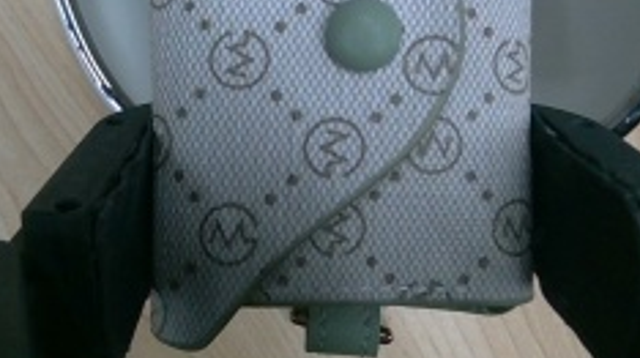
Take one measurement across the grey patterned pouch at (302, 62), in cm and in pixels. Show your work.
Real span: about 5.4 cm
Endpoints: (154, 62), (526, 62)
Span in pixels = 526 - 154 = 372 px
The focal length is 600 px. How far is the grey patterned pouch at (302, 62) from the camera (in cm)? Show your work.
Depth = focal length * real span / span in pixels = 600 * 5.4 / 372 = 8.7 cm
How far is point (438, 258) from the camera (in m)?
0.085
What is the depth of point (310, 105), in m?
0.084
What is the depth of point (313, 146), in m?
0.084
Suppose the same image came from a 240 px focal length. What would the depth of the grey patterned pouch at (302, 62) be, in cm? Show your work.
Depth = focal length * real span / span in pixels = 240 * 5.4 / 372 = 3.5 cm
